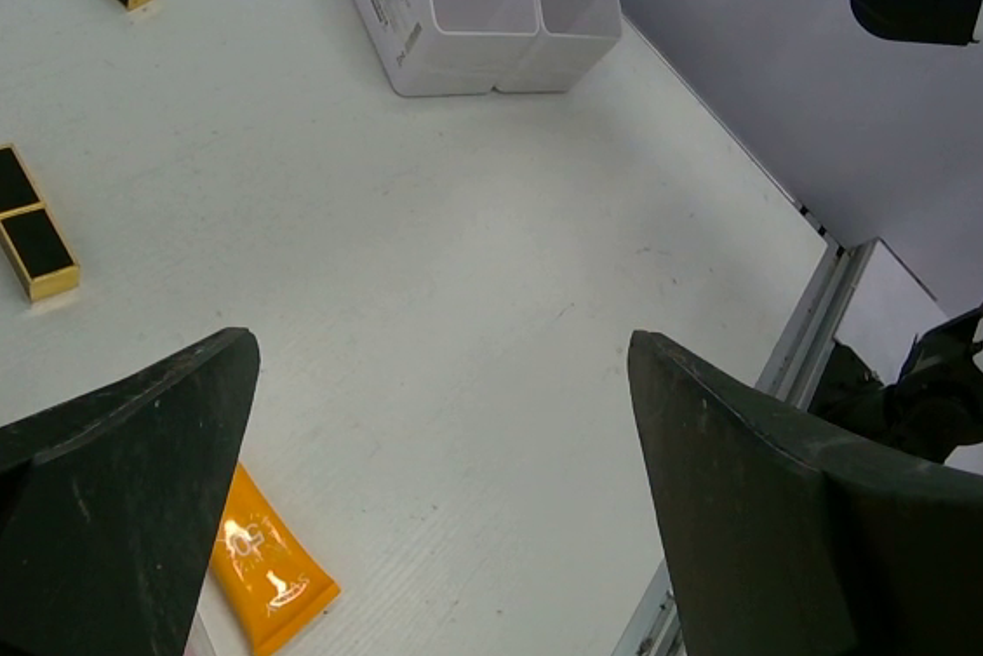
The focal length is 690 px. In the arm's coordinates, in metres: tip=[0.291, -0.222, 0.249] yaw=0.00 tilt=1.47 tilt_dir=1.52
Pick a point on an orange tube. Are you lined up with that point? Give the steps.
Orange tube: at (270, 576)
Going straight down, the gripper lands at: (235, 532)
Error right in the picture ≈ 0.019 m
Error up in the picture ≈ -0.017 m
Picture right, in the arm's axes = (cos(yaw), sin(yaw)) = (cos(0.00), sin(0.00)) = (1.000, 0.000)
Picture up, in the arm's axes = (-sin(yaw), cos(yaw)) = (0.000, 1.000)
Move = error right × picture right + error up × picture up = 0.019 × (1.000, 0.000) + (-0.017) × (0.000, 1.000) = (0.019, -0.017) m
New position = tip + move = (0.291, -0.222) + (0.019, -0.017) = (0.310, -0.239) m
Distance to move = √(0.019² + (-0.017)²) = 0.025 m
Lined up (within 0.02 m)? 0.025 ≥ 0.02, so no
